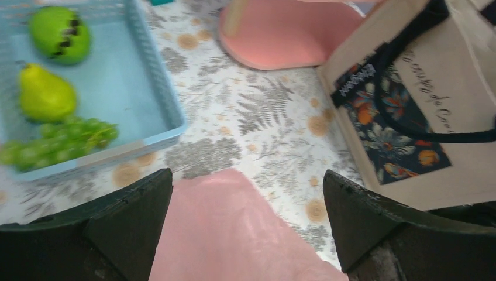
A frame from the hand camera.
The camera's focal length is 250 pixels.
Question: Is the pear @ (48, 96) less or more of a hazard to an arm working on the left side of the view than to one on the right?
Answer: more

Question: Which of the gripper's sides, right or left, faces the pear from the wrist camera's view?
Answer: left

